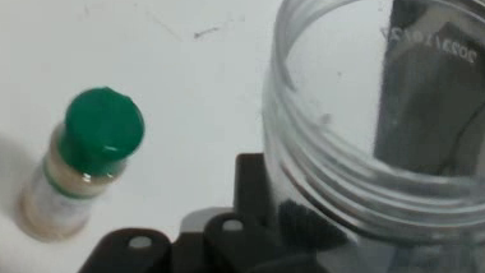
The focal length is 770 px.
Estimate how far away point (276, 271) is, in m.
0.119
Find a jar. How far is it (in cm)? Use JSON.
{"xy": [100, 132], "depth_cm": 33.8}
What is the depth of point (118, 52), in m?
0.492
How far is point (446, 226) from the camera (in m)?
0.146
